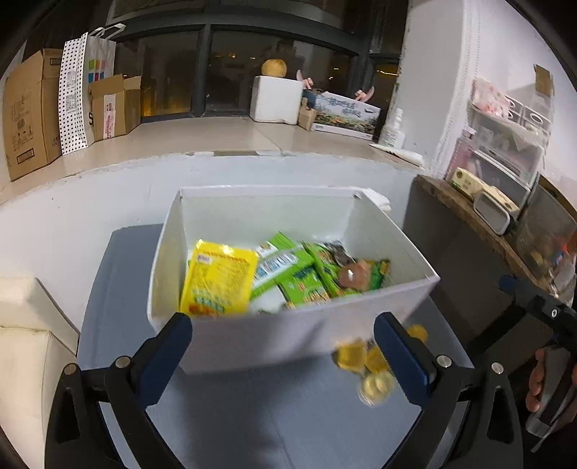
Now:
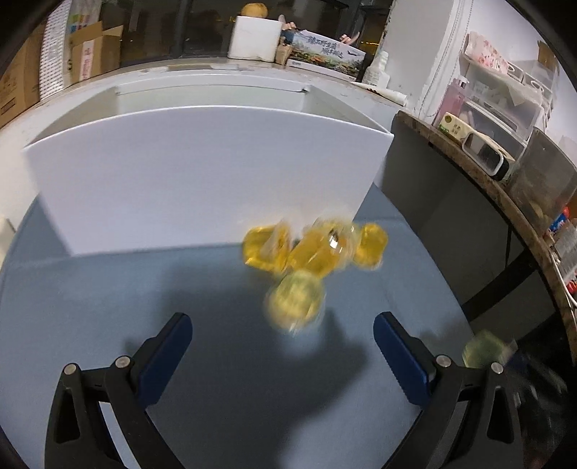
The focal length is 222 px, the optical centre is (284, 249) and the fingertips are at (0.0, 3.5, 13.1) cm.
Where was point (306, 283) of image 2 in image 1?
[383, 379]
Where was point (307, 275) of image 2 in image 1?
[382, 372]
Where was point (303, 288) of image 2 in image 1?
[381, 382]
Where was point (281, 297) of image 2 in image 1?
[366, 387]
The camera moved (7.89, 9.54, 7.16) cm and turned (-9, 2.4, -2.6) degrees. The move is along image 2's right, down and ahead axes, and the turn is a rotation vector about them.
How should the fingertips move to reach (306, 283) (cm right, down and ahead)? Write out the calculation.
Match in image 1: (383, 379)
Lens distortion: too large to triangulate
Estimated depth ≈ 15.1 cm
Right of the camera = (x − centre x) × depth ÷ focal length = (306 − 284) × 15.1 ÷ 222 = 1.5 cm
Down from the camera = (y − centre y) × depth ÷ focal length = (283 − 249) × 15.1 ÷ 222 = 2.3 cm
From the fingertips = (right, down, depth) − fingertips = (1.5, 2.3, 15.1) − (0.0, 3.5, 13.1) = (1.5, -1.2, 2.0) cm
Between the fingers? no
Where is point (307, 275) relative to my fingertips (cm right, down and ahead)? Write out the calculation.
Match in image 1: (382, 372)
Lens distortion: too large to triangulate
Estimated depth ≈ 15.5 cm
Right of the camera = (x − centre x) × depth ÷ focal length = (307 − 284) × 15.5 ÷ 222 = 1.6 cm
Down from the camera = (y − centre y) × depth ÷ focal length = (275 − 249) × 15.5 ÷ 222 = 1.8 cm
From the fingertips = (right, down, depth) − fingertips = (1.6, 1.8, 15.5) − (0.0, 3.5, 13.1) = (1.6, -1.7, 2.4) cm
Between the fingers? no
